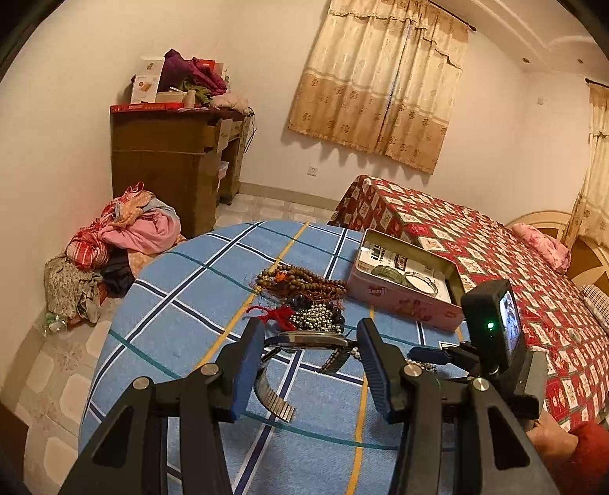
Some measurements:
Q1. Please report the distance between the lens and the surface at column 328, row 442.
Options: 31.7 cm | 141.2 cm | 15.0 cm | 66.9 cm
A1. 15.0 cm

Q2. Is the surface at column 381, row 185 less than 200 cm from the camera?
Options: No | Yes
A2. Yes

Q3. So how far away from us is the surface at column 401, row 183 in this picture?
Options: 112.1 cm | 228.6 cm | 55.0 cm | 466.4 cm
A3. 228.6 cm

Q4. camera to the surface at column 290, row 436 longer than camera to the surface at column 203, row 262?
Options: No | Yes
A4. No

